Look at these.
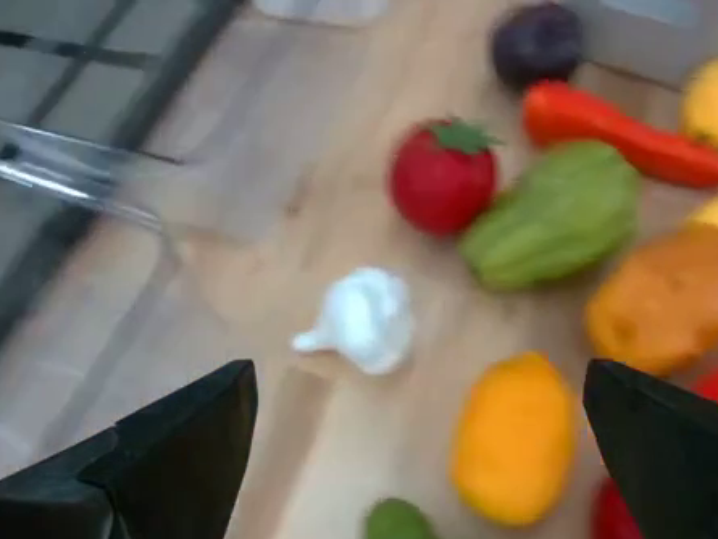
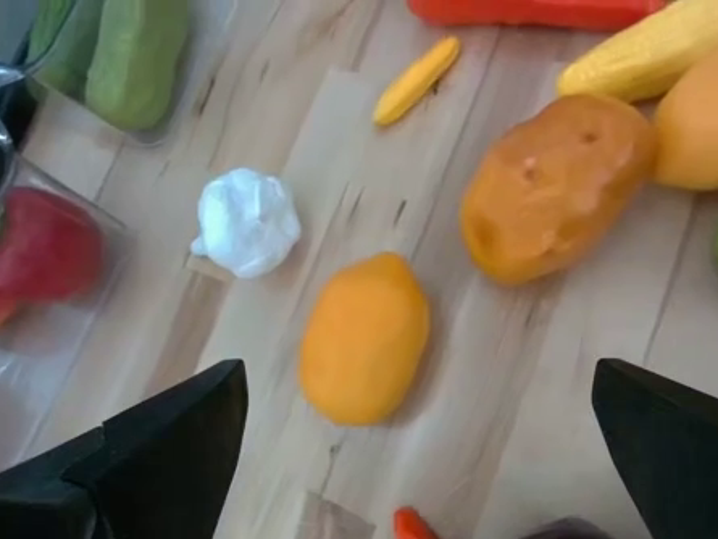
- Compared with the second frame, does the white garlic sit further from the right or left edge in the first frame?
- left
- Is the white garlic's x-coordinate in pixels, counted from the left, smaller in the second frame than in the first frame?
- yes
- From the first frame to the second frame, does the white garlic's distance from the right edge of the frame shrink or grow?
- grow
